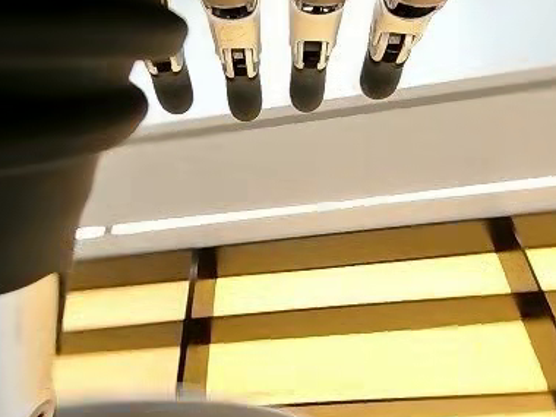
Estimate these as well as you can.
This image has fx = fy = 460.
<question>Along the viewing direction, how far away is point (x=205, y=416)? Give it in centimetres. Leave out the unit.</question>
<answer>16.3</answer>
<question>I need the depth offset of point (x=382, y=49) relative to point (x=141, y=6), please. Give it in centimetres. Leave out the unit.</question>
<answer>10.6</answer>
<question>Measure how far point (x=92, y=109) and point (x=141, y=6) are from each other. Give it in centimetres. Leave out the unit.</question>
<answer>1.5</answer>
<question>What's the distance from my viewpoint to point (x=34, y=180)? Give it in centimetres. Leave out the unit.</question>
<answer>6.3</answer>
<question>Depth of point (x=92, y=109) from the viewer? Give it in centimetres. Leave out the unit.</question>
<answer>6.4</answer>
